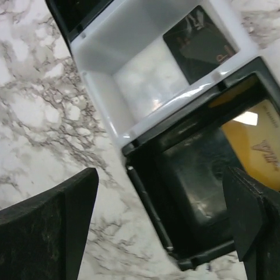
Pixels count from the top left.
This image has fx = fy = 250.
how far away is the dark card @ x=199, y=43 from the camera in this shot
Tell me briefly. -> Its depth is about 27.3 cm.
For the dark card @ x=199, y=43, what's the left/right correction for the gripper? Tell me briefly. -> About 3.9 cm to the right.
